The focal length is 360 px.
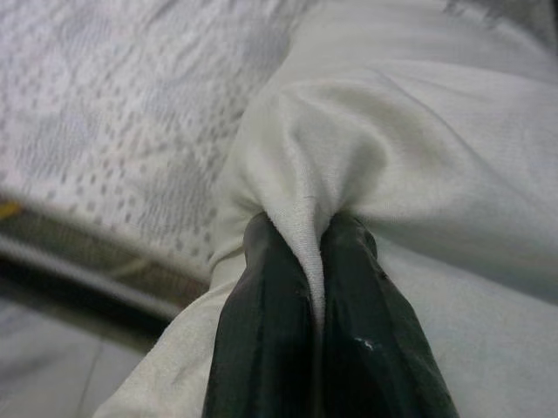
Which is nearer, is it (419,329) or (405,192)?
(419,329)

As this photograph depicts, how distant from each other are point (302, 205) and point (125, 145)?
0.40 metres

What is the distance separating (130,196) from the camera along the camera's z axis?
393 mm

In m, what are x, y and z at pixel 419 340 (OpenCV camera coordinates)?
(0.024, 0.023, 0.061)

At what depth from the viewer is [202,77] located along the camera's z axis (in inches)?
19.36

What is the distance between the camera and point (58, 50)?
18.52 inches

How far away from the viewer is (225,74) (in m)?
0.50

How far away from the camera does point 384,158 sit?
9.6cm

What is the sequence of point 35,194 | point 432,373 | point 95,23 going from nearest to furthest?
point 432,373 → point 35,194 → point 95,23

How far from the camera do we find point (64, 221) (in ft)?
1.22

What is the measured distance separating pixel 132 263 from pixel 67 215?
85mm

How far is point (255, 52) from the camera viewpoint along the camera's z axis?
530 millimetres

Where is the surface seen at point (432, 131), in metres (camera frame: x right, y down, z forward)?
(0.041, -0.021, 0.096)

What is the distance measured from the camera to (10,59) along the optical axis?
45.1 centimetres

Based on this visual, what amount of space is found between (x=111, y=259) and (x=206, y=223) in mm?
108

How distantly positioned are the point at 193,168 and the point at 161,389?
36.3cm

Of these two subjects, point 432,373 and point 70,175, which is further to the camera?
point 70,175

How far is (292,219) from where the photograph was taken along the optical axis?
7.3cm

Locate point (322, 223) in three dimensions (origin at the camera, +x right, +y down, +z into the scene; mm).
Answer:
(9, 3, 78)

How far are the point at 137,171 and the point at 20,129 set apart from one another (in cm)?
14.4

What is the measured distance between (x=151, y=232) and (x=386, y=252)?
12.98 inches

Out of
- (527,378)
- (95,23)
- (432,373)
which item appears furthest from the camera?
(95,23)

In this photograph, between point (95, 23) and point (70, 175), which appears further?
point (95, 23)
